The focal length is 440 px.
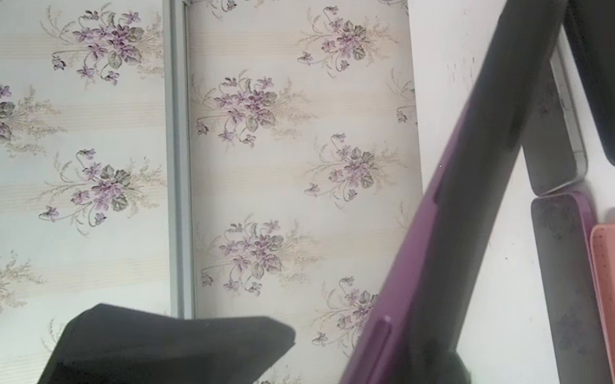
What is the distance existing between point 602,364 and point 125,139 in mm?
736

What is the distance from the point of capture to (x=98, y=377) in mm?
199

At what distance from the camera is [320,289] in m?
0.797

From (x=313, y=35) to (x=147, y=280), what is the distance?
45.5cm

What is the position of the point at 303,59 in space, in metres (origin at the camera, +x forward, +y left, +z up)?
(0.787, 0.004, 0.222)

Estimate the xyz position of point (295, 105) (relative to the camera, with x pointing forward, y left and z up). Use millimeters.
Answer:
(791, 16, 144)

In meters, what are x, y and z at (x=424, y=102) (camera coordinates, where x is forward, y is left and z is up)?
(0.653, -0.181, 0.129)

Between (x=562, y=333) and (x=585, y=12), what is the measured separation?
209 mm

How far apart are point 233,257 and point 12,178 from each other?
34.0cm

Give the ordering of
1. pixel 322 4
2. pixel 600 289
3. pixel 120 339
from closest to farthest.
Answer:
1. pixel 120 339
2. pixel 600 289
3. pixel 322 4

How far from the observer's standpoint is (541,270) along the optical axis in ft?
1.033

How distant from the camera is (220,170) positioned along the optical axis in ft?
2.613

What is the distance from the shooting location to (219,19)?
78.5 centimetres

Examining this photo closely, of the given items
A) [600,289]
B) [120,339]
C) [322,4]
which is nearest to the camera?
[120,339]

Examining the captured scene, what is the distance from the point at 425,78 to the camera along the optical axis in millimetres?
639

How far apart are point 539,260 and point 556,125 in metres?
0.104

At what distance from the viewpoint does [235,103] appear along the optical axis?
31.21 inches

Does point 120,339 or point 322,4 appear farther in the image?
point 322,4

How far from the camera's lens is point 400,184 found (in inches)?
31.02

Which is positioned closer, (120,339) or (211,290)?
(120,339)

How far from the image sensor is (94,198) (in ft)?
2.628

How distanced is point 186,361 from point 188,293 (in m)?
0.581
